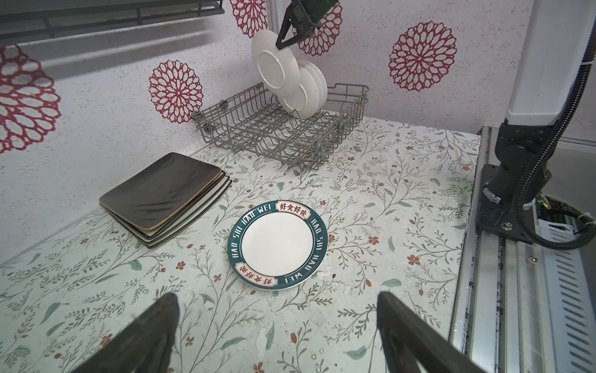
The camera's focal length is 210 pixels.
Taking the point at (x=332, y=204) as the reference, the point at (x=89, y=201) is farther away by 4.2 inches.
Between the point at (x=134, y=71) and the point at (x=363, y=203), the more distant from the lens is the point at (x=134, y=71).
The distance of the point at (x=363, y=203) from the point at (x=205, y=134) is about 22.9 inches.
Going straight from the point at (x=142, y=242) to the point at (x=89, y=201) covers 11.9 inches.
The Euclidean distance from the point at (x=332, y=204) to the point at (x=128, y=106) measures 23.0 inches.
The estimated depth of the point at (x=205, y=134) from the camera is 29.7 inches.
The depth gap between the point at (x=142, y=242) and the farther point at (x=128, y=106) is 6.8 inches.
